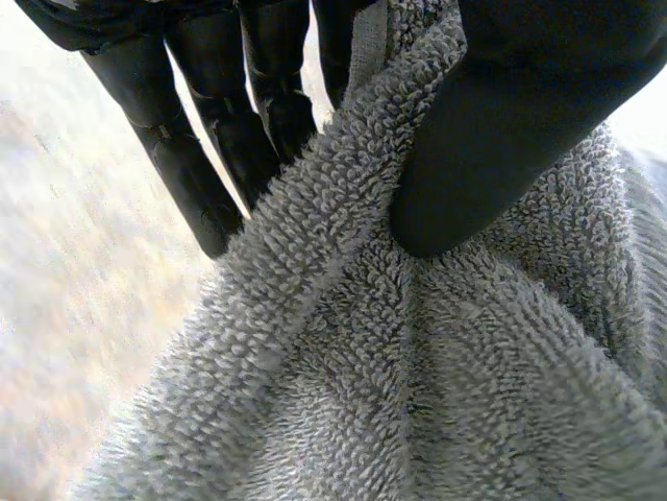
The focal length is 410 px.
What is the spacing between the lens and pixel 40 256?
0.44m

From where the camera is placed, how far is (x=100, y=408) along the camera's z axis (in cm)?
46.9

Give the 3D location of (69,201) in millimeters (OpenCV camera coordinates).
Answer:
(-294, -58, 450)

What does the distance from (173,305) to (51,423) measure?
181 mm

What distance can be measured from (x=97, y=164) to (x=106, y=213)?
0.183 ft

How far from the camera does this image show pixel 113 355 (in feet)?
1.55

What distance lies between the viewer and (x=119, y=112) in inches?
18.24

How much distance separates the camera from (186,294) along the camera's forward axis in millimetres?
496

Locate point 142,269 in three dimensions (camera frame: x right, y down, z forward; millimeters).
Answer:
(-226, 18, 478)

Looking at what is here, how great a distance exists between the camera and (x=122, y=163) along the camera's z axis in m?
0.47

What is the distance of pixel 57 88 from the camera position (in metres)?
0.44

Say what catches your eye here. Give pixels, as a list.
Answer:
- grey towel [343,397]

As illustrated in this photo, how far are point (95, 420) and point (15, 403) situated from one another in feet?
0.27

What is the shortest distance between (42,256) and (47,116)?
152 mm

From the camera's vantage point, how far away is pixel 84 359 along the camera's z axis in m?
0.46
